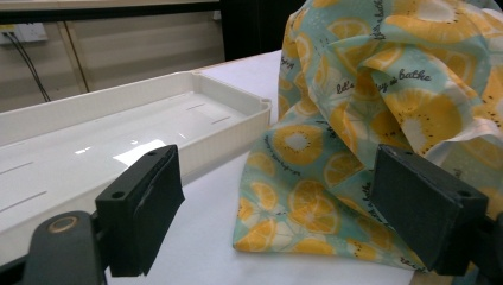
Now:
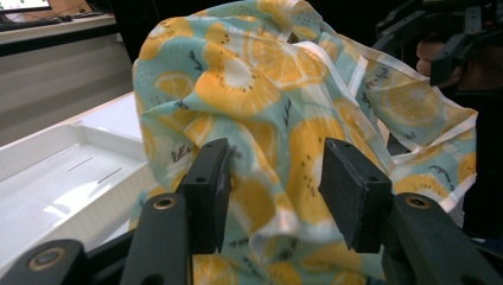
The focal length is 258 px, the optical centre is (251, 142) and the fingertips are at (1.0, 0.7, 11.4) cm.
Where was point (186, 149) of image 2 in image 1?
[350, 84]
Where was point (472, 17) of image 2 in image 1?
out of view
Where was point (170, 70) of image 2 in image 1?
[346, 16]
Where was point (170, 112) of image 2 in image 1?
[361, 42]
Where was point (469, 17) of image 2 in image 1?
out of view
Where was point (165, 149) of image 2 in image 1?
[333, 80]
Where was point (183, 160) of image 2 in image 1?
[346, 93]
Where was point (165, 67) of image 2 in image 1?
[343, 12]
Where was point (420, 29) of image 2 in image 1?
out of view
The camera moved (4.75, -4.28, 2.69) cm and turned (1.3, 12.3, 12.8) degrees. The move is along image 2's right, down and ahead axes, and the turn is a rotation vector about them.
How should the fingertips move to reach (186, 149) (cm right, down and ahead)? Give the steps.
Same point in image 1: (350, 84)
Lens distortion: small
Corrected for the turn = (350, 84) rotated by (-1.3, -12.3, -12.8) degrees = (277, 79)
Disparity in x = 277 - 186 = 91 px
Pixels from centre = 277 - 251 = 26 px
Depth = (focal length × move right - pixels from centre × move ahead) / disparity = (258 × 4.75 - 26 × 2.69) / 91 = (1225.5 - 69.94) / 91 = 1155.56 / 91 = 12.7 cm
Right of the camera = (x - centre x) × depth / focal length = (186 - 251) × 12.7 / 258 = -3.2 cm
Down from the camera = (y - centre y) × depth / focal length = (149 - 142) × 12.7 / 258 = 0.3 cm
From the fingertips = (right, down, depth) - fingertips = (-3.2, 0.3, 12.7) - (1.0, 0.7, 11.4) = (-4.2, -0.4, 1.3) cm
If I closed now, would that point be between the fingertips? maybe
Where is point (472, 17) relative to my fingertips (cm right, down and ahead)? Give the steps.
Same point in image 1: out of view, so can't triangulate
Estimated depth ≈ 21.5 cm
Right of the camera ≈ 18.6 cm
Down from the camera ≈ -10.5 cm
From the fingertips = (right, down, depth) - fingertips = (18.6, -10.5, 21.5) - (1.0, 0.7, 11.4) = (17.6, -11.2, 10.1) cm
If I closed now, would that point be between the fingertips? no
